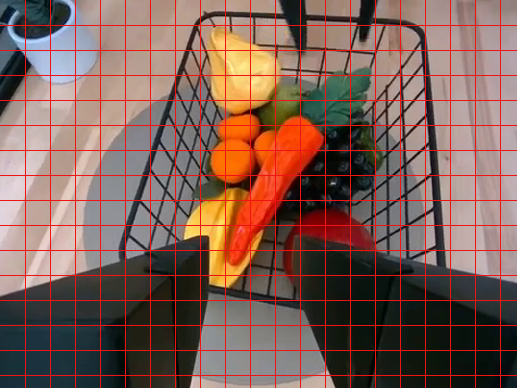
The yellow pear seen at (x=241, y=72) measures 8.0 cm across.
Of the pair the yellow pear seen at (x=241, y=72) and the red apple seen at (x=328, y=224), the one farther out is the yellow pear.
